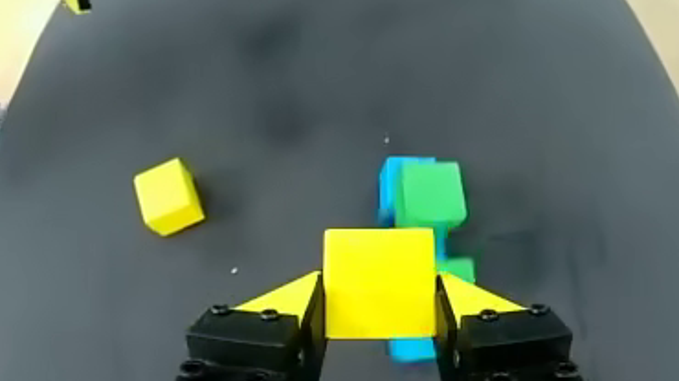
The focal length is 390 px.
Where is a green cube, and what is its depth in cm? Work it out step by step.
Position in the image: (428, 200)
Endpoints: (397, 196), (463, 196)
Span in the image = 463 - 397 = 66 px
Physical span ~ 3.2 cm
Depth = focal length * physical span / span in the image = 390 * 3.2 / 66 = 18.9 cm
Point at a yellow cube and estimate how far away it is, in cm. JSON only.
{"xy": [167, 196], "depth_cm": 18.9}
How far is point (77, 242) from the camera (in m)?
0.187
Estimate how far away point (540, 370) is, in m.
0.066
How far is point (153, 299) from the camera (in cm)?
18.4
